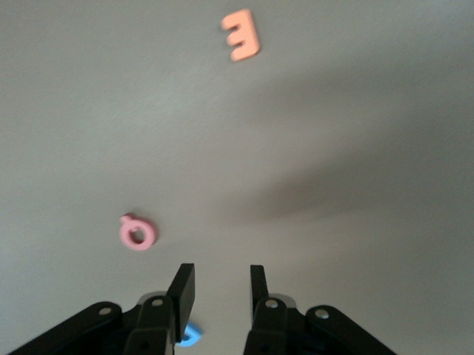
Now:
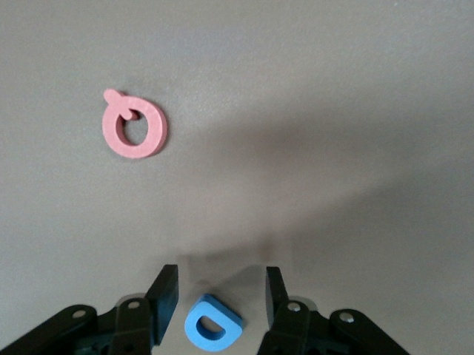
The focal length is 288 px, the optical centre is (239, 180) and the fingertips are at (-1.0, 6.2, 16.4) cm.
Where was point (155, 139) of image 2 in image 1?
[151, 238]
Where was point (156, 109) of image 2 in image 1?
[150, 226]
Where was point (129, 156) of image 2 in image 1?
[137, 249]
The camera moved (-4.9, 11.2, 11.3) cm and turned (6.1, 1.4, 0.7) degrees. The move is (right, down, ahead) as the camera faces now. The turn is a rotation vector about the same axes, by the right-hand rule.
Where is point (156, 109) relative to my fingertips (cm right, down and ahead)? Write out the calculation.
Match in image 1: (150, 226)
Lens distortion: small
With the camera's turn undone = (150, 226) rotated by (-6.1, -1.4, -0.7) degrees = (141, 260)
Parallax in y = 260 - 109 = 151 px
Pixels from centre = 260 - 180 = 80 px
Depth = (focal length * move down - pixels from centre * move ahead) / parallax = (288 * 11.2 - 80 * 11.3) / 151 = (3225.6 - 904) / 151 = 2321.6 / 151 = 15.4 cm
Right of the camera = (x - centre x) * depth / focal length = (156 - 239) * 15.4 / 288 = -4.4 cm
Down from the camera = (y - centre y) * depth / focal length = (109 - 180) * 15.4 / 288 = -3.8 cm
Offset = (right, down, depth) - fingertips = (-4.4, -3.8, 15.4) - (-1.0, 6.2, 16.4) = (-3.4, -10.0, -1.0) cm
Between the fingers? no
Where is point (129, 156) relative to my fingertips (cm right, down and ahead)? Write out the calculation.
Match in image 1: (137, 249)
Lens distortion: small
With the camera's turn undone = (137, 249) rotated by (-6.1, -1.4, -0.7) degrees = (127, 285)
Parallax in y = 285 - 156 = 129 px
Pixels from centre = 285 - 180 = 105 px
Depth = (focal length * move down - pixels from centre * move ahead) / parallax = (288 * 11.2 - 105 * 11.3) / 129 = (3225.6 - 1186.5) / 129 = 2039.1 / 129 = 15.8 cm
Right of the camera = (x - centre x) * depth / focal length = (129 - 239) * 15.8 / 288 = -6.0 cm
Down from the camera = (y - centre y) * depth / focal length = (156 - 180) * 15.8 / 288 = -1.3 cm
Offset = (right, down, depth) - fingertips = (-6.0, -1.3, 15.8) - (-1.0, 6.2, 16.4) = (-5.0, -7.5, -0.6) cm
Between the fingers? no
